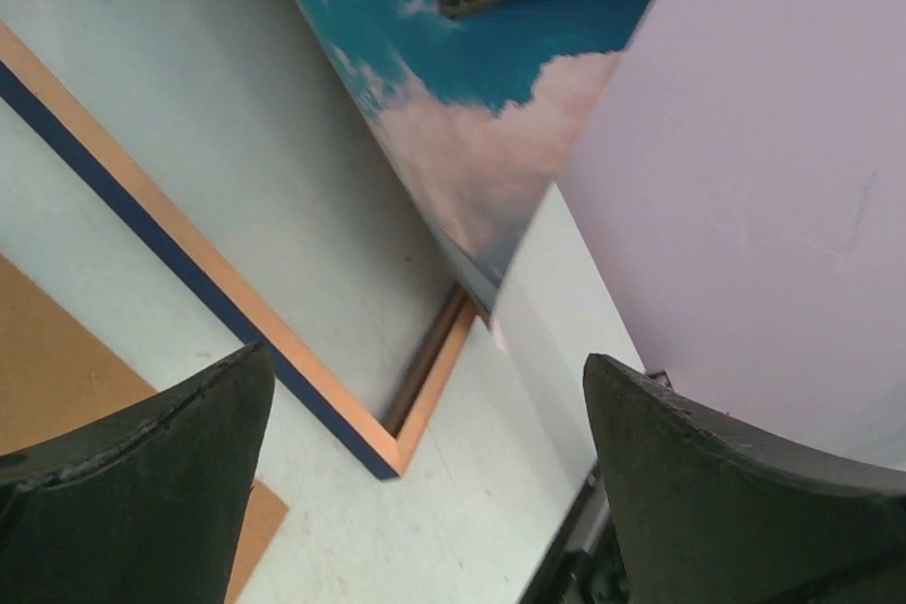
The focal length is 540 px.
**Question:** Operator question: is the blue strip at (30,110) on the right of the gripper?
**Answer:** no

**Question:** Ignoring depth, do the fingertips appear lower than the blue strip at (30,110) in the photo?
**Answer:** yes

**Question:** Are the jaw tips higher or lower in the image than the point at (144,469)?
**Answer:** higher

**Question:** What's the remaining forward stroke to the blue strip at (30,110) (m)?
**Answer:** about 0.135 metres

